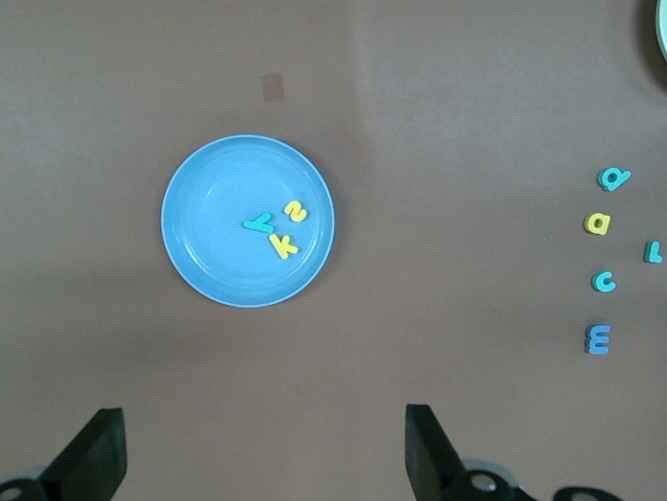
How far left/right must the TCP travel to sit in line with the blue plate near (x=242, y=178) in inches? Roughly is fine. Count left as positive. 2
What is the depth gap between the gripper fingertips and the blue plate near (x=242, y=178), along the approach direction only in inches? Roughly is fine. 16
Based on the wrist camera, what up or down move of the end effector aligns it with the blue plate near (x=242, y=178) in inches? Roughly is fine. Positive means up. 4
